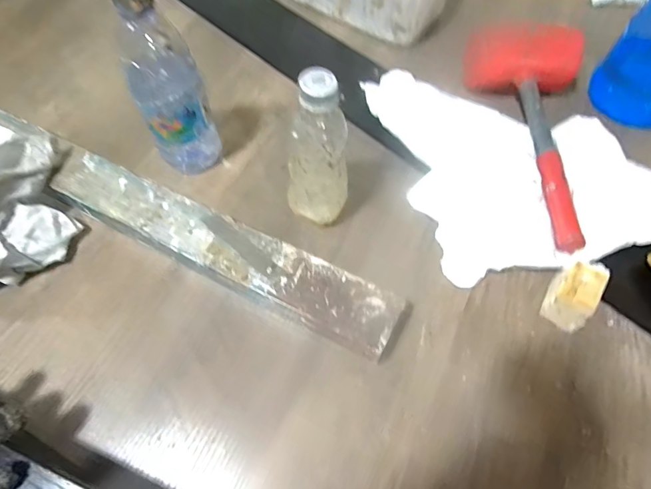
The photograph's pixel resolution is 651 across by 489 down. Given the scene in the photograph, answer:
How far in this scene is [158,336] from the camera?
381 millimetres

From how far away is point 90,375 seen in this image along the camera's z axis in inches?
14.37

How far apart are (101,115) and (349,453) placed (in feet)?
1.659

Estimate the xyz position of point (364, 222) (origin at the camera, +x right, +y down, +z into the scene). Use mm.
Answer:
(43, -24, 446)

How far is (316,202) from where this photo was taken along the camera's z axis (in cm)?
39.0

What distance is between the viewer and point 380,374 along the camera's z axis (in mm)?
365

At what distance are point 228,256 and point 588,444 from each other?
1.174 ft

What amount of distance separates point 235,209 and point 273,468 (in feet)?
0.862

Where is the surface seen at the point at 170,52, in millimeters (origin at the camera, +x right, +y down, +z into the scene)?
(-137, -170, 356)

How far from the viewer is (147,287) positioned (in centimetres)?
40.2

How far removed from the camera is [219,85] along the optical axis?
1.769 ft

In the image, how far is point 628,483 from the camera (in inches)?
13.10

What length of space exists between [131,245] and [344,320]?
239 millimetres

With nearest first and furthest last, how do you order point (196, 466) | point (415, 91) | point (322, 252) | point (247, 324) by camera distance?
point (196, 466) → point (247, 324) → point (322, 252) → point (415, 91)

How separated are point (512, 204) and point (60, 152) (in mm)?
486

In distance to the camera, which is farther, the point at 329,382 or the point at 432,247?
the point at 432,247

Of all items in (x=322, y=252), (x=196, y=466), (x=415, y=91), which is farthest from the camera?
(x=415, y=91)

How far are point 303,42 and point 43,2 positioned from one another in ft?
1.380

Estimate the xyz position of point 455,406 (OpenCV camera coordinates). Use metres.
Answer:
(0.115, 0.143, 0.356)

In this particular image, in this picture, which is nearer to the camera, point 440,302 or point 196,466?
point 196,466

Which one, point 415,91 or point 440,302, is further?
point 415,91

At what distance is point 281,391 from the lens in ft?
1.183

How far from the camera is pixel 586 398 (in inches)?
14.40
